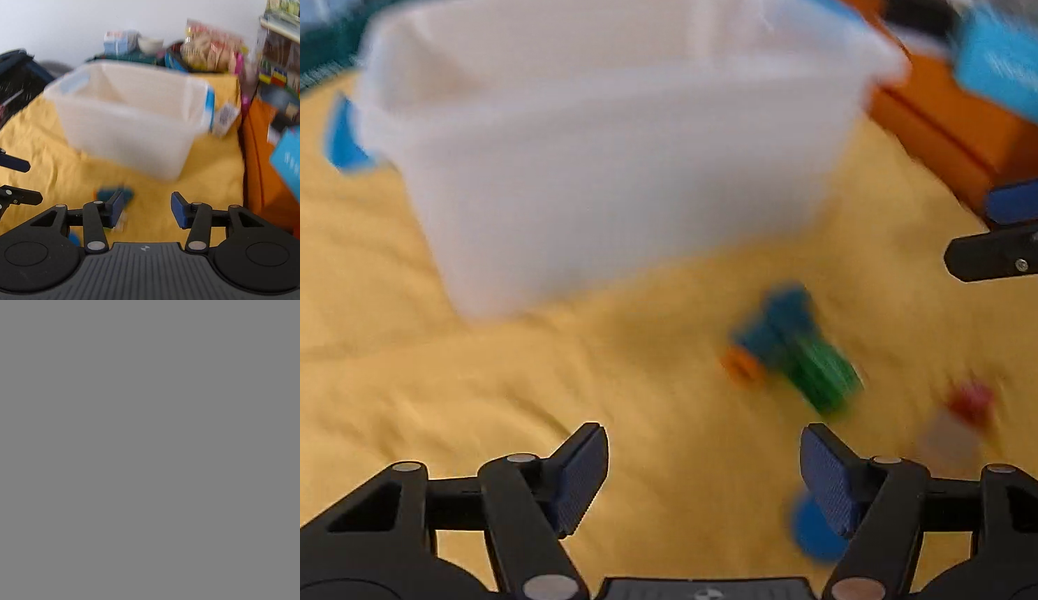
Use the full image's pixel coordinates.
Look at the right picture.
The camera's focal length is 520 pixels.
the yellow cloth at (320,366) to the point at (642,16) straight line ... 0.305 metres
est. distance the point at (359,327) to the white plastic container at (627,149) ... 0.183 metres
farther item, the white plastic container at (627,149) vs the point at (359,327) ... the point at (359,327)
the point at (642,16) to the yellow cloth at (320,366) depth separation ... 0.088 metres
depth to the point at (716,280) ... 0.298 metres
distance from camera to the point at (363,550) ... 0.062 metres
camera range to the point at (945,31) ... 0.390 metres
